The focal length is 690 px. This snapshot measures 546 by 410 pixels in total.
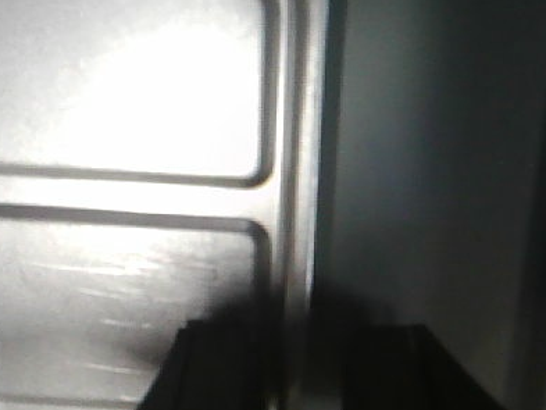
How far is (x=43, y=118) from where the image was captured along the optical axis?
4.48 inches

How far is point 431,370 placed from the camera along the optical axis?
95mm

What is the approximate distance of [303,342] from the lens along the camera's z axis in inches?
4.79

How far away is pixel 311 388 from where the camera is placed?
0.414 feet

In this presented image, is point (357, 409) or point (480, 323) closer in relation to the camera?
point (357, 409)

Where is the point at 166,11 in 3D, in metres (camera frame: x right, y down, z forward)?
(-0.017, -0.031, 0.108)

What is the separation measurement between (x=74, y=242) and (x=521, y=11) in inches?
3.35

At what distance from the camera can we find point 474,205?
0.120 m

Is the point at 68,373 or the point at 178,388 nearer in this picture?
the point at 178,388

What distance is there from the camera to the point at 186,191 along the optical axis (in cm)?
11.6

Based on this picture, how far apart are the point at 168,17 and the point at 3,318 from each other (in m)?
0.062

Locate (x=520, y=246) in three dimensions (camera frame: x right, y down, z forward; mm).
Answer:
(44, 7, 122)

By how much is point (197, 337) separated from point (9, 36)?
0.187 ft

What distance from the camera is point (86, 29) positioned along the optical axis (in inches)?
4.31

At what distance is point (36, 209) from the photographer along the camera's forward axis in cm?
11.8

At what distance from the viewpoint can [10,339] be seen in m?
0.126

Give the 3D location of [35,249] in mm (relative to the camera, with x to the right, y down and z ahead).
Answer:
(-41, 8, 120)

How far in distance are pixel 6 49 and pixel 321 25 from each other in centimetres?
5.1

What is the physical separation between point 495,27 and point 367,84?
0.075ft

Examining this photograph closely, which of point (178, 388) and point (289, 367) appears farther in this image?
point (289, 367)

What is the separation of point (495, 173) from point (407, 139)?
0.055 feet
